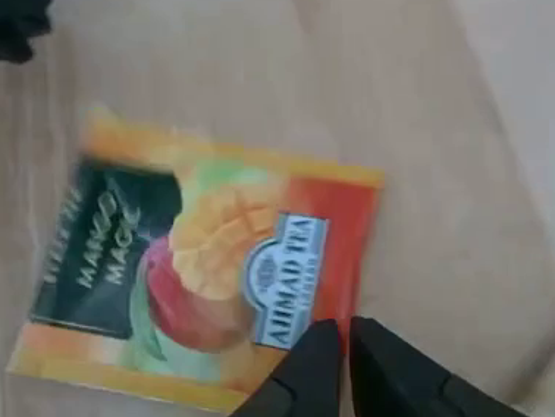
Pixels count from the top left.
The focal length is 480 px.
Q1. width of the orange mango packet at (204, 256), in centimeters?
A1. Roughly 7.8 centimeters

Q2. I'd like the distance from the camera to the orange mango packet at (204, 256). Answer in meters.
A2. Roughly 0.116 meters

